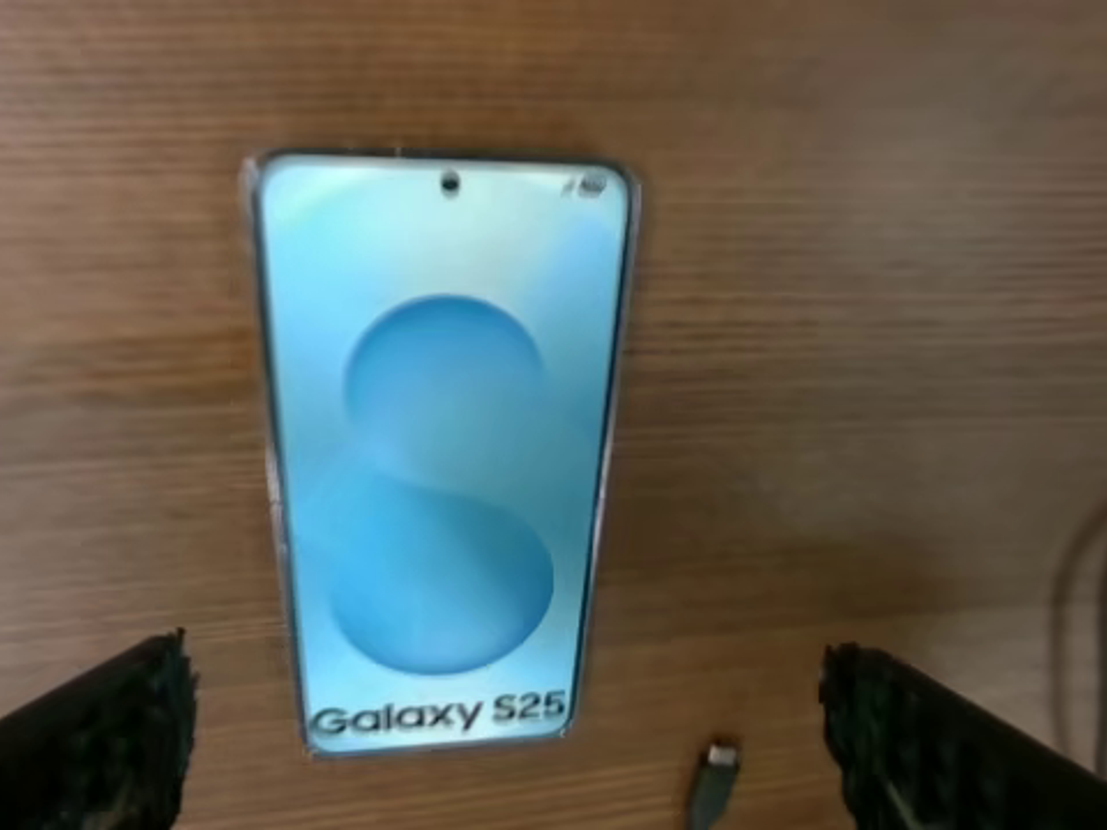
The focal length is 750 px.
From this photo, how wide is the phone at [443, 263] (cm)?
Roughly 7.1 centimeters
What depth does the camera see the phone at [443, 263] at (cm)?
Roughly 13.8 centimeters
